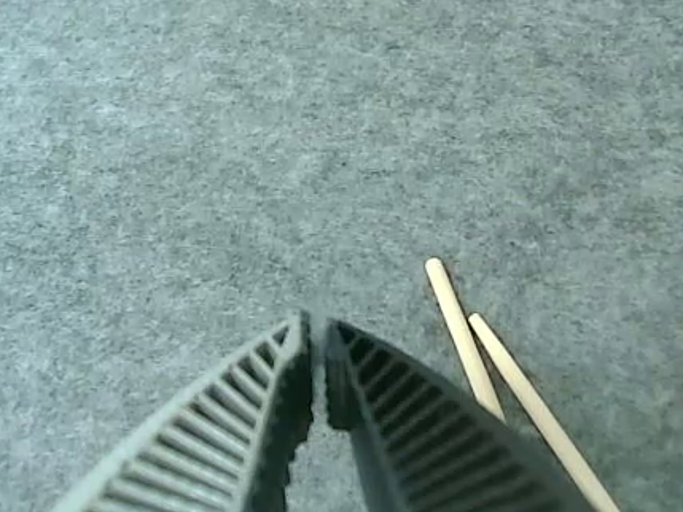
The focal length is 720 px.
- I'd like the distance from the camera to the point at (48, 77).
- 29.0 cm.
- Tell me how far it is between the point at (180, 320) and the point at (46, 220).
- 6.6 cm.
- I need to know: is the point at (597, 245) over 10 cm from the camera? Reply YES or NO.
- YES.
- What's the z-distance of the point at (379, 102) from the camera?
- 26.7 cm.
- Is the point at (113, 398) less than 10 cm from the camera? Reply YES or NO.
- NO.
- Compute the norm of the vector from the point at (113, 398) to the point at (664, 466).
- 16.0 cm.
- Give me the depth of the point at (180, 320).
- 23.3 cm.
